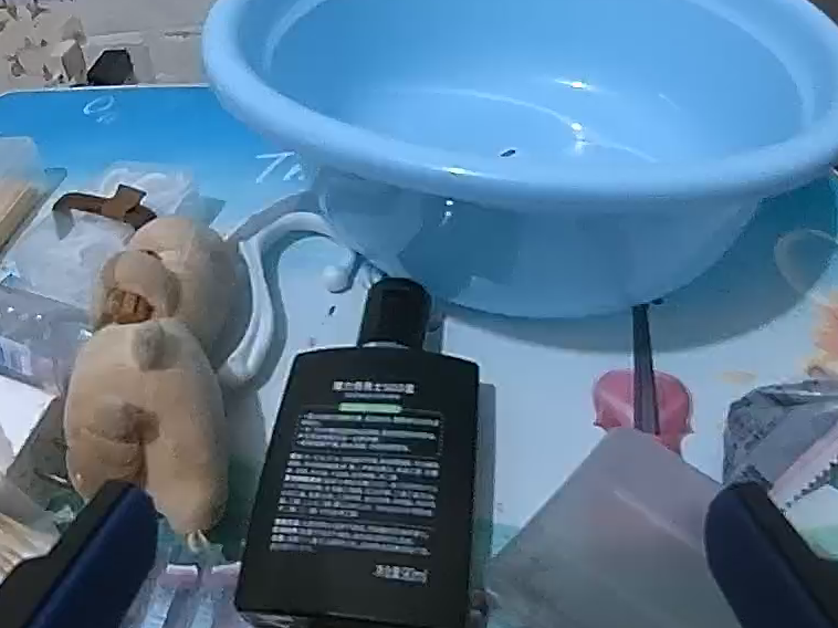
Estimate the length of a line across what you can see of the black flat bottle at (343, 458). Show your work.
Physical size ≈ 5.9 cm
Edge pixels: (269, 447), (476, 478)
Size in the image = √((476 − 269)² + (478 − 447)²) = 209 px
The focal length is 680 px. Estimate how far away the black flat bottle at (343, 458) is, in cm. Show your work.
Distance = focal length × physical size / size in the image = 680 × 5.9 / 209 = 19.2 cm
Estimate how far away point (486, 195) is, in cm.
15.9
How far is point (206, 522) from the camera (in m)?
0.174
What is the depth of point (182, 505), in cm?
17.2
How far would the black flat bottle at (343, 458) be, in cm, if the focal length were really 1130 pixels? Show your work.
Distance = focal length × physical size / size in the image = 1130 × 5.9 / 209 = 31.9 cm
